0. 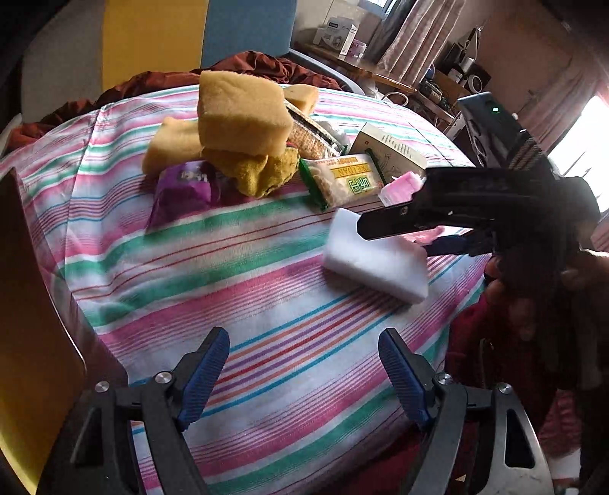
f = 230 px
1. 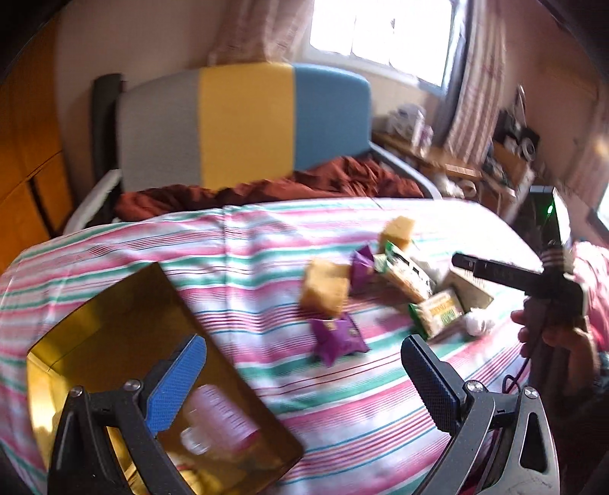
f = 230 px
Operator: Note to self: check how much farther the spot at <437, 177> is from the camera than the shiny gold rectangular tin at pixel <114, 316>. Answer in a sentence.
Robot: Along the depth axis, the spot at <437, 177> lies beyond the shiny gold rectangular tin at pixel <114, 316> by 797 millimetres.
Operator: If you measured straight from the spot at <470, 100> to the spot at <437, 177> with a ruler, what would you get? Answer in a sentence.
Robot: Measured point to point, the spot at <470, 100> and the spot at <437, 177> are 803 millimetres apart.
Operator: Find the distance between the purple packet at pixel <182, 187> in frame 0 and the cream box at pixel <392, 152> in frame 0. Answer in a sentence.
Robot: The 3D distance between the purple packet at pixel <182, 187> in frame 0 and the cream box at pixel <392, 152> in frame 0 comes to 232 millimetres.
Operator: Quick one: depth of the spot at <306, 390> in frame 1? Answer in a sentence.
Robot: The camera is separated from the spot at <306, 390> in frame 1 by 222 millimetres.
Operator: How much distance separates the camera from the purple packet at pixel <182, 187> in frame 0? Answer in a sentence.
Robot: Looking through the camera, the purple packet at pixel <182, 187> in frame 0 is about 146 millimetres away.
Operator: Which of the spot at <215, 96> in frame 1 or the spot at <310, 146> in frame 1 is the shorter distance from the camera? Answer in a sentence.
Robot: Of the spot at <215, 96> in frame 1 and the spot at <310, 146> in frame 1, the lower depth value goes to the spot at <215, 96> in frame 1.
